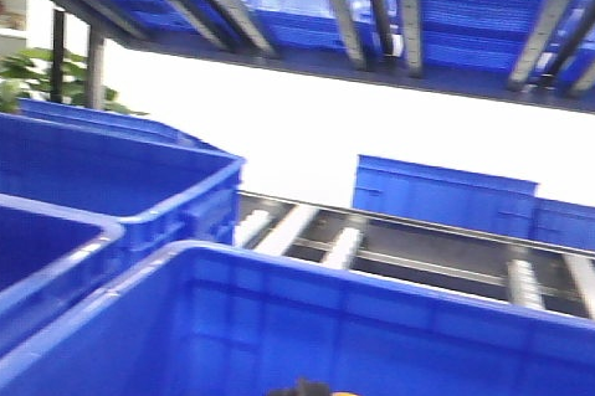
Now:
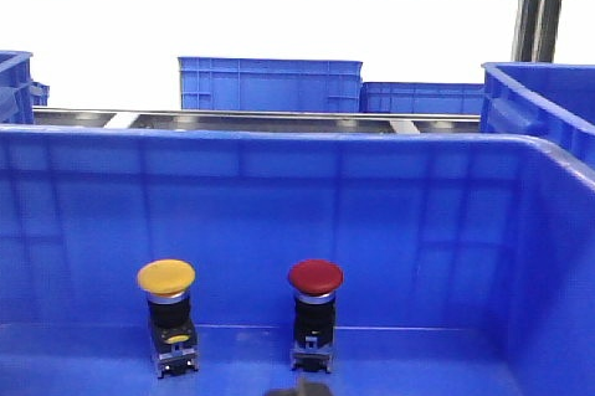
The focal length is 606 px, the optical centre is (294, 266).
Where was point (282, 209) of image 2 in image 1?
[464, 367]
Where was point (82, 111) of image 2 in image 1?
[268, 197]
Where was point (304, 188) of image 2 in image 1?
[490, 353]
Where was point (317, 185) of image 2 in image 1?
[503, 353]
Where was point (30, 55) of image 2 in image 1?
[246, 159]
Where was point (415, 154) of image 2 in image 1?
out of view
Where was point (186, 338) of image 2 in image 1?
out of view
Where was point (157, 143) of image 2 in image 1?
[359, 288]
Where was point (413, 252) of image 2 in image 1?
out of view
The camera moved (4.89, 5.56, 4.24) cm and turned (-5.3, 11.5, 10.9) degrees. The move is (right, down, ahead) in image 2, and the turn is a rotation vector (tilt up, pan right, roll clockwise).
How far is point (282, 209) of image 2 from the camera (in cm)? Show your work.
Same point in image 1: (464, 367)
Lens distortion: small
Corrected for the turn = (464, 367) rotated by (5.3, -11.5, -10.9) degrees = (348, 287)
Disparity in y = 287 - 209 = 78 px
Pixels from centre = 287 - 266 = 21 px
Depth = (focal length * move down - pixels from centre * move ahead) / disparity = (606 * 5.56 - 21 * 4.24) / 78 = (3369.36 - 89.04) / 78 = 3280.32 / 78 = 42.1 cm
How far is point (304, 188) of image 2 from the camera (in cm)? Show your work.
Same point in image 1: (490, 353)
Lens distortion: small
Corrected for the turn = (490, 353) rotated by (5.3, -11.5, -10.9) degrees = (369, 269)
Disparity in y = 269 - 188 = 81 px
Pixels from centre = 269 - 266 = 3 px
Depth = (focal length * move down - pixels from centre * move ahead) / disparity = (606 * 5.56 - 3 * 4.24) / 81 = (3369.36 - 12.72) / 81 = 3356.64 / 81 = 41.4 cm
